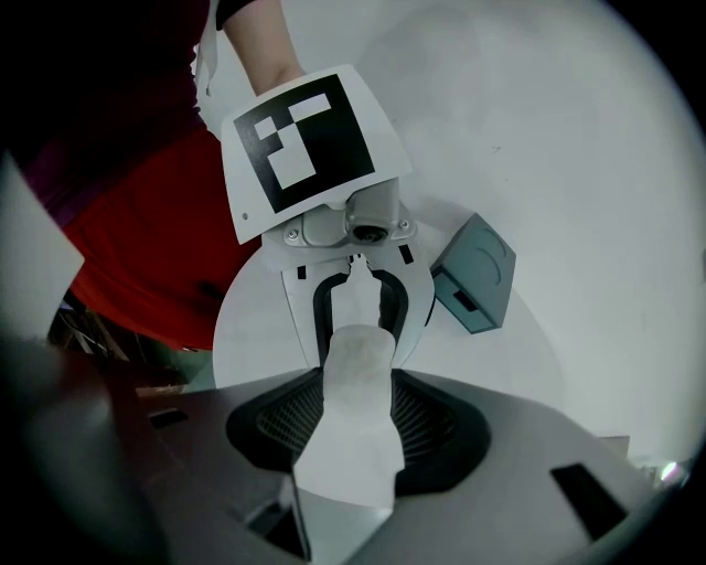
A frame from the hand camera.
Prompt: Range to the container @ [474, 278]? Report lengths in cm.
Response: 24.8 cm

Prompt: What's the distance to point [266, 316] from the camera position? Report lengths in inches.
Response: 9.0 in

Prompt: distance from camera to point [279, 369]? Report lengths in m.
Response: 0.205 m

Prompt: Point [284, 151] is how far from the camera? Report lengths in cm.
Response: 7.1 cm

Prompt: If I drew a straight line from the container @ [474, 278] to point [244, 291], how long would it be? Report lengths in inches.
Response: 14.9 in

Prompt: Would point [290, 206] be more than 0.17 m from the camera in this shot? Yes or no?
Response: no

